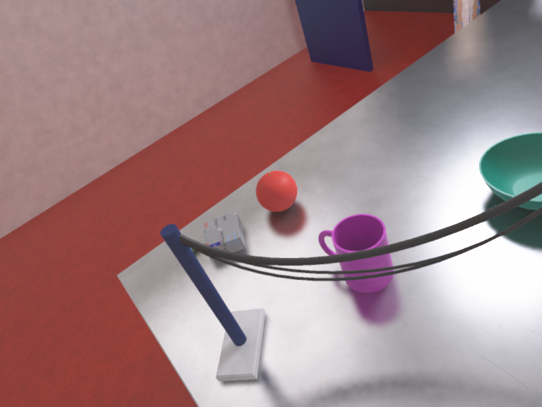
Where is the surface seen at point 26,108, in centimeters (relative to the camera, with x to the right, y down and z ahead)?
(-133.7, -52.1, 227.5)

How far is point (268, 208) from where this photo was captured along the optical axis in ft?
2.65

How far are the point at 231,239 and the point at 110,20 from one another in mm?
2109

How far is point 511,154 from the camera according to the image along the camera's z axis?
70.8 centimetres

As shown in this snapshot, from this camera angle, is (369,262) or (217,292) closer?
(217,292)

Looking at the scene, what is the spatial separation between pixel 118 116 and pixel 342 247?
2280 mm

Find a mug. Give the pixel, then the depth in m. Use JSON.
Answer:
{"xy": [359, 239], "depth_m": 0.659}

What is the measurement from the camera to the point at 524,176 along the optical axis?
27.42 inches

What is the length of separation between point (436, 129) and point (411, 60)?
6.037 ft

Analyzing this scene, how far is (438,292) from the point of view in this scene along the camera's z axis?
591 mm

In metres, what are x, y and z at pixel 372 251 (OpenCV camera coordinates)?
(0.113, 0.053, 0.462)

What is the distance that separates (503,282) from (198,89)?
8.361 feet

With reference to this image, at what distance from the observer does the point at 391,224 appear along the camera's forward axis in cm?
71.6

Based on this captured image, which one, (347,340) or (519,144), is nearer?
(347,340)

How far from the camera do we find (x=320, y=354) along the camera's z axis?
57.6 cm

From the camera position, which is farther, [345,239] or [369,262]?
[345,239]

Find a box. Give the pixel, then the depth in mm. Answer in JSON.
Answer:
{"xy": [225, 233], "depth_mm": 788}

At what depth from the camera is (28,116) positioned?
2292mm

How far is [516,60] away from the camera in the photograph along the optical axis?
0.98 metres
